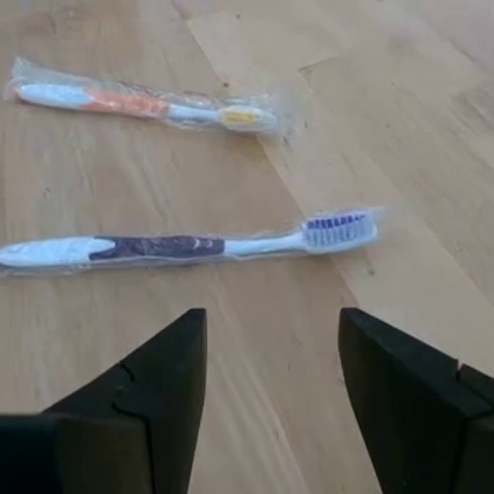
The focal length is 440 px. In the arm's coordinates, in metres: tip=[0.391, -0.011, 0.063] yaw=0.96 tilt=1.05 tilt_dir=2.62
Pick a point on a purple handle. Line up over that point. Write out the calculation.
Purple handle: pixel (180, 247)
Going straight down, the gripper lands at: (286, 410)
Gap right in the picture ≈ -0.040 m
Gap up in the picture ≈ 0.070 m
Picture right, in the arm's axes = (cos(yaw), sin(yaw)) = (cos(0.96), sin(0.96)) = (0.574, 0.819)
Picture up, in the arm's axes = (-sin(yaw), cos(yaw)) = (-0.819, 0.574)
Move = gap right · picture right + gap up · picture up = -0.040 · (0.574, 0.819) + 0.070 · (-0.819, 0.574) = (-0.080, 0.007) m
Goal = tip + move = (0.391, -0.011) + (-0.080, 0.007) = (0.311, -0.004) m
Length of the move = √((-0.080)² + 0.007²) = 0.080 m
Already lined up (within 0.02 m)? 0.080 ≥ 0.02, so no
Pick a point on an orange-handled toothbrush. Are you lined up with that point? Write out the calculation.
Orange-handled toothbrush: pixel (143, 104)
Going straight down, the gripper lands at: (286, 410)
Gap right in the picture ≈ -0.069 m
Gap up in the picture ≈ 0.175 m
Picture right, in the arm's axes = (cos(yaw), sin(yaw)) = (cos(0.96), sin(0.96)) = (0.574, 0.819)
Picture up, in the arm's axes = (-sin(yaw), cos(yaw)) = (-0.819, 0.574)
Move = gap right · picture right + gap up · picture up = -0.069 · (0.574, 0.819) + 0.175 · (-0.819, 0.574) = (-0.183, 0.044) m
Goal = tip + move = (0.391, -0.011) + (-0.183, 0.044) = (0.208, 0.033) m
Length of the move = √((-0.183)² + 0.044²) = 0.188 m
Lined up (within 0.02 m)? 0.188 ≥ 0.02, so no
